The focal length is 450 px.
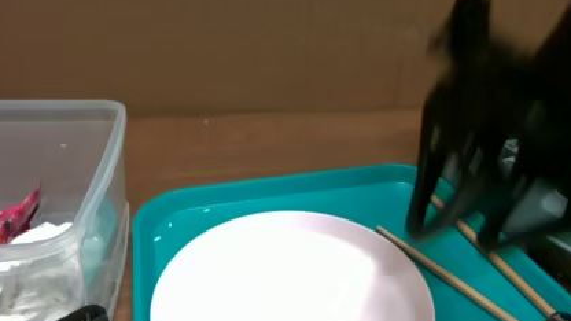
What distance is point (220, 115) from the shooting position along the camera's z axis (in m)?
0.61

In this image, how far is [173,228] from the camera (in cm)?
39.2

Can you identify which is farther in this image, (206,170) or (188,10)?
(188,10)

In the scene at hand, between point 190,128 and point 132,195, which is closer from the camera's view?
point 132,195

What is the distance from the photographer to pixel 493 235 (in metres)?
0.24

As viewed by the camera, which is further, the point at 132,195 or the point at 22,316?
the point at 132,195

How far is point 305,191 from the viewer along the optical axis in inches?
17.54

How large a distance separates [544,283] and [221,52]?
1.464ft

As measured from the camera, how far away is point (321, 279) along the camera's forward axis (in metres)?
0.34

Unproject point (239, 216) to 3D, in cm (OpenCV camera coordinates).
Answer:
(-4.1, 5.1, 41.0)

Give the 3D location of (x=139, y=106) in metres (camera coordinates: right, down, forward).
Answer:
(-0.187, -0.070, 0.599)

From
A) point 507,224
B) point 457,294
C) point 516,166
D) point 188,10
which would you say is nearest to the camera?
point 516,166

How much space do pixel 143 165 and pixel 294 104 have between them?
233 mm

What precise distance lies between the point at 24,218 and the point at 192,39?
307 millimetres

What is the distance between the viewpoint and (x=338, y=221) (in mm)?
357

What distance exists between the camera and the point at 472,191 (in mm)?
201

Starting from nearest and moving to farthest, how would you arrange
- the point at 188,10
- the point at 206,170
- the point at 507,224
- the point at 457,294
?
the point at 507,224
the point at 457,294
the point at 206,170
the point at 188,10

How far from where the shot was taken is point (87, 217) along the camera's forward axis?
234 mm

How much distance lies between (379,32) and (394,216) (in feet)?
0.96

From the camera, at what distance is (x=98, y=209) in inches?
9.84

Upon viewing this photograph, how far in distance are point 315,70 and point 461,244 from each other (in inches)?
12.82

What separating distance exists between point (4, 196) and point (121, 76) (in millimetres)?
237

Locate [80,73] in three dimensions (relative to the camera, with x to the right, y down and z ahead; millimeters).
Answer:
(-248, -106, 569)
